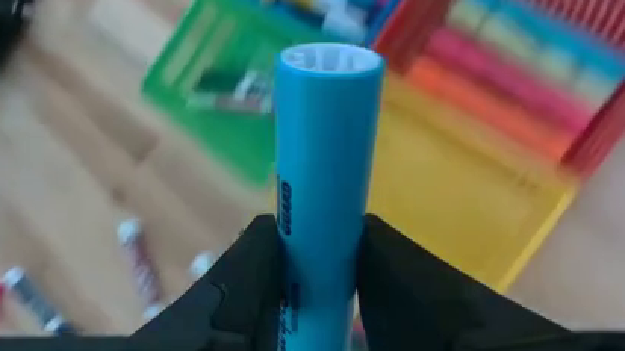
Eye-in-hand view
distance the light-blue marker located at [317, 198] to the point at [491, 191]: 11.2 inches
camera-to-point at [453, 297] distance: 2.8 inches
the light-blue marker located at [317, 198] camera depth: 3.4 inches
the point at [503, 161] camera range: 13.2 inches
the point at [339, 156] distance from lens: 3.2 inches
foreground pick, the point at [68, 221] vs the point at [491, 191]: the point at [491, 191]
